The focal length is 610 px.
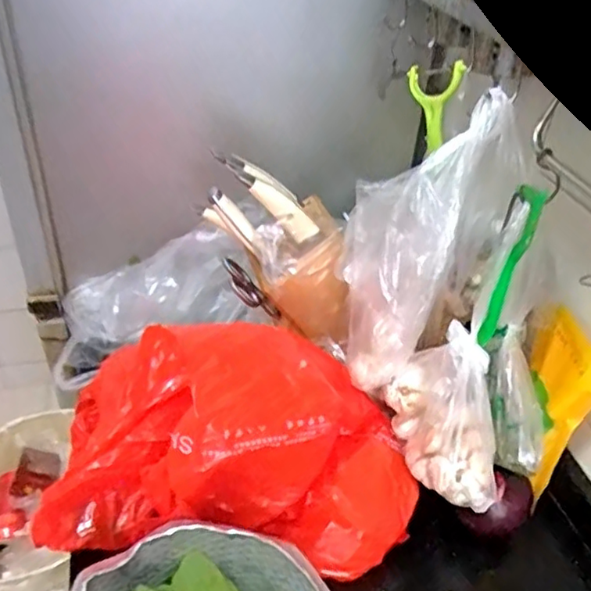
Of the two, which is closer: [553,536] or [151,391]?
[151,391]

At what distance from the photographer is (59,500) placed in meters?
0.53

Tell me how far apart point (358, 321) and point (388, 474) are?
0.516ft

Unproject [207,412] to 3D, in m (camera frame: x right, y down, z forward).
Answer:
(-0.068, 0.090, 0.467)

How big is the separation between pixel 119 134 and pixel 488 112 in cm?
50.8

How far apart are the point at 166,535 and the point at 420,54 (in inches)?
22.87

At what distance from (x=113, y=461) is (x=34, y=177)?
0.41 metres

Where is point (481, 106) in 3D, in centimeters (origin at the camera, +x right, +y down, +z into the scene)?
(15.6, -15.8, 50.6)

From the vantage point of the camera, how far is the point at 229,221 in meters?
0.63

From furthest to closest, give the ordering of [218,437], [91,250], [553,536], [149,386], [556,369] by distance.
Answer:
[91,250], [553,536], [556,369], [149,386], [218,437]

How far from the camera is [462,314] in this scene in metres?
0.61

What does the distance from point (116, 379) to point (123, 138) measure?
0.36m

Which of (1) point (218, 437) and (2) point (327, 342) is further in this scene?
(2) point (327, 342)

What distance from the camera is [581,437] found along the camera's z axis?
0.66 m

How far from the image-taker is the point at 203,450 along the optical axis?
47.5cm

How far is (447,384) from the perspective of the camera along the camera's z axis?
0.56 meters

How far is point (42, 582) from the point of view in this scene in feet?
2.34

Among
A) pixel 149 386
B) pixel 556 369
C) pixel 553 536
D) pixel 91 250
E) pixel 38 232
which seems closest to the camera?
pixel 149 386

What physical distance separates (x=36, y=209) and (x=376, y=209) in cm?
48.8

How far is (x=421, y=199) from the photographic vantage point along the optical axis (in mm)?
532

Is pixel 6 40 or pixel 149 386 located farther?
pixel 6 40

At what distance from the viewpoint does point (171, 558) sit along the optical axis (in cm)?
54.0

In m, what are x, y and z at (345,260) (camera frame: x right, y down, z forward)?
(0.051, -0.035, 0.614)
